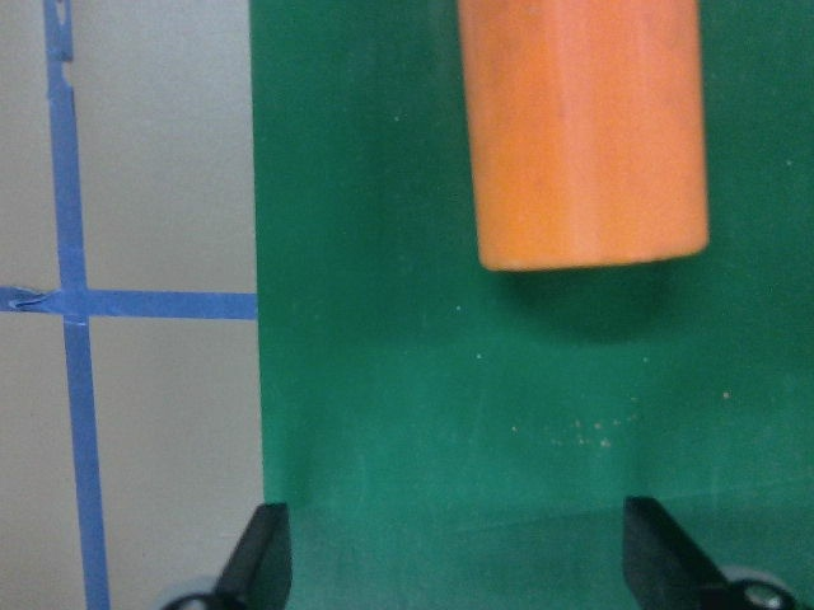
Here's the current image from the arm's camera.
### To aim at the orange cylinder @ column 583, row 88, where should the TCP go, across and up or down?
Right 28 millimeters and up 109 millimeters.

